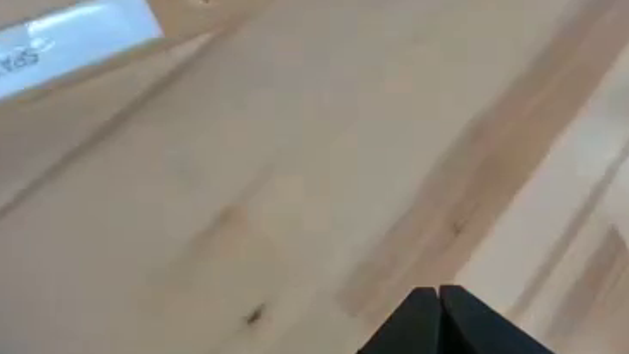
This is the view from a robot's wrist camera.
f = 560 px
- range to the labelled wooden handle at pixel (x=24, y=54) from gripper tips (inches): 3.9
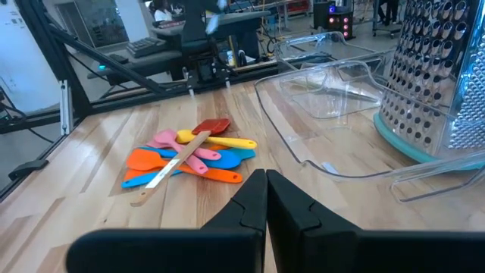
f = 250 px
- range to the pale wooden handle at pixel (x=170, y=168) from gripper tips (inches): 9.6
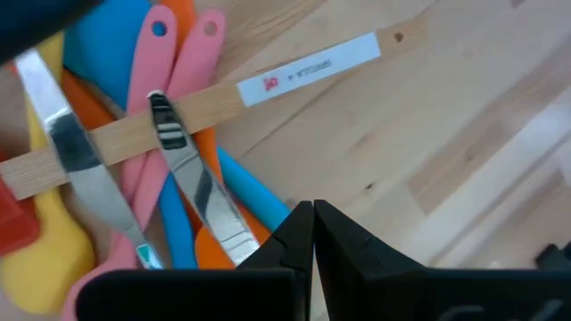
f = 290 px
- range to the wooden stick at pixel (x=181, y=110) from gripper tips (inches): 3.2
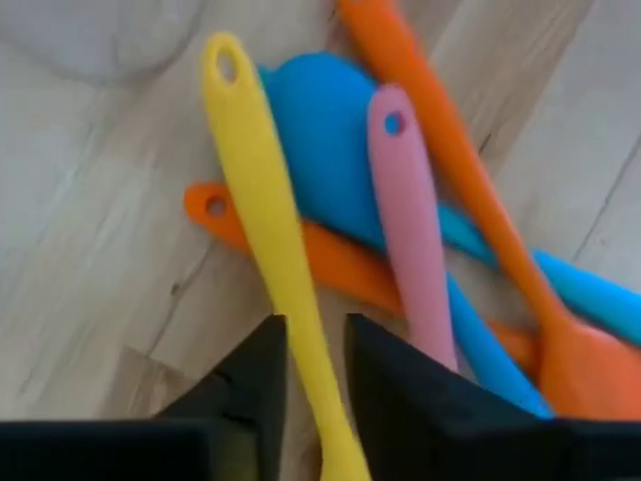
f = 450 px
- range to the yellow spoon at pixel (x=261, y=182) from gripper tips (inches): 1.8
